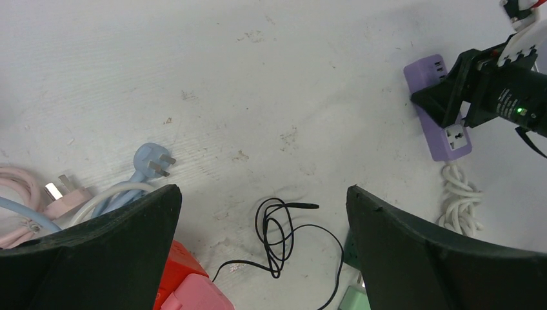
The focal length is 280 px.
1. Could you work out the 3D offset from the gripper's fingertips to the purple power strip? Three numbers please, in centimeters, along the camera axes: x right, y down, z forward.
(23.6, -14.7, 26.3)
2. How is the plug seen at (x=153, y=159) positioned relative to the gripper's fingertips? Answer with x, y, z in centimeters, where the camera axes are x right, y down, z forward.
(-12.2, -1.5, 14.9)
